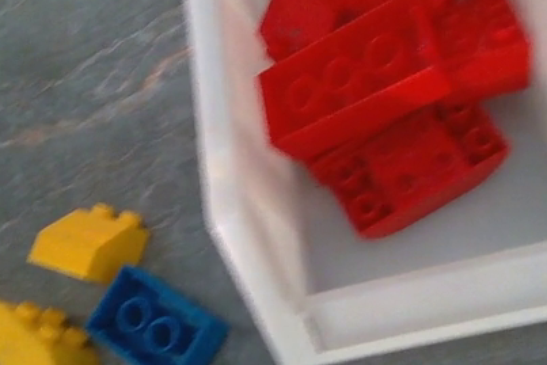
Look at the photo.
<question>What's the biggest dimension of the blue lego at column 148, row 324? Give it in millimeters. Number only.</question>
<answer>52</answer>
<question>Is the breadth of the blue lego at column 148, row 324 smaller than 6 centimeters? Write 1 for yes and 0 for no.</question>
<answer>1</answer>
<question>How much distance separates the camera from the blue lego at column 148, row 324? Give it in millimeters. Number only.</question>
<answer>214</answer>
